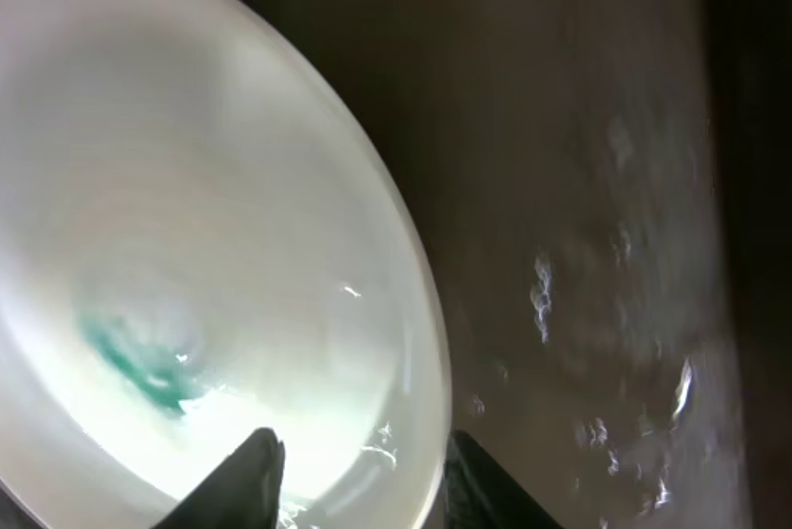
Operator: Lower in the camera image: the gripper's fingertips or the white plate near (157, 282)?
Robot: The gripper's fingertips
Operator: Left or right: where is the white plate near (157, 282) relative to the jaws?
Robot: Left
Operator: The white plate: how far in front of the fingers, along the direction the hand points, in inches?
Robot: 2.2 inches
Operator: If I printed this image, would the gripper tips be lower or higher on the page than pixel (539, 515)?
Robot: Higher
